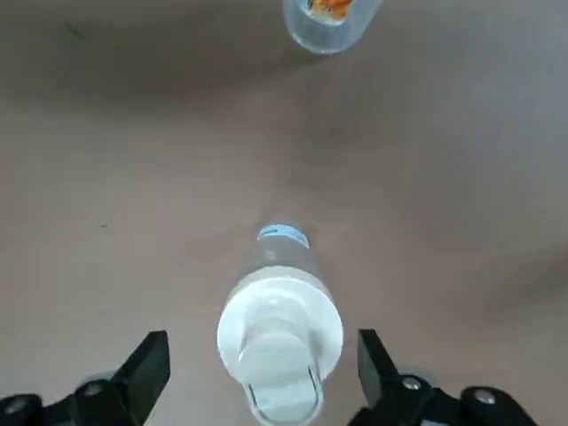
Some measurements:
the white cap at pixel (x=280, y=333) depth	12.1cm.
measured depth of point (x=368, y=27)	34.8cm.
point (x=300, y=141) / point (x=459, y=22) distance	20.2cm.
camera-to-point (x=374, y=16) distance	34.7cm.
